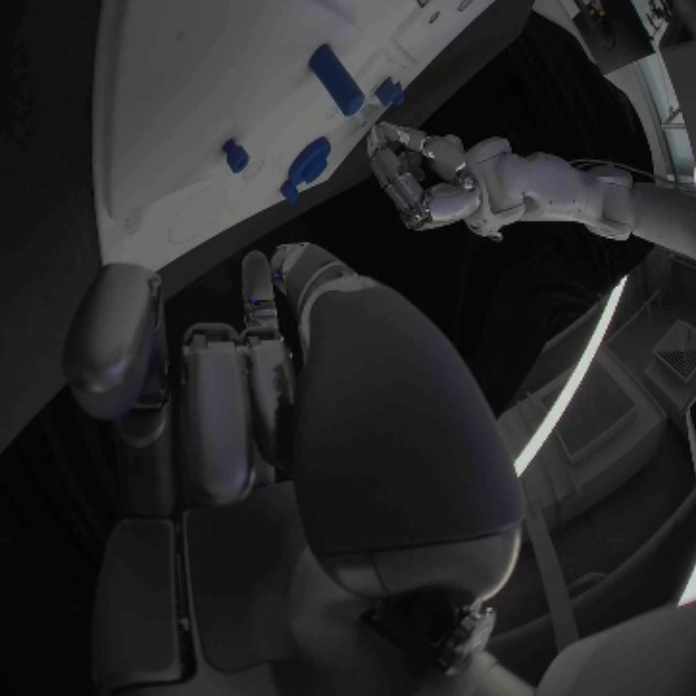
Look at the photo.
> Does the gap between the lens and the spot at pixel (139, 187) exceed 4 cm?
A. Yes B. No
A. Yes
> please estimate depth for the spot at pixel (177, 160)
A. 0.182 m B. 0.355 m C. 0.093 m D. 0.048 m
C. 0.093 m
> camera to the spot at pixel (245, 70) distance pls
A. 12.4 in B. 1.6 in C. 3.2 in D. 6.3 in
C. 3.2 in
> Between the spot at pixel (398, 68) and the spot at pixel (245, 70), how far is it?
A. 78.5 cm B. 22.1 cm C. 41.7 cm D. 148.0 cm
B. 22.1 cm
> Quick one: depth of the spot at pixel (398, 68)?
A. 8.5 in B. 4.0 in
A. 8.5 in
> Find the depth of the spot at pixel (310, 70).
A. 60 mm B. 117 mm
B. 117 mm
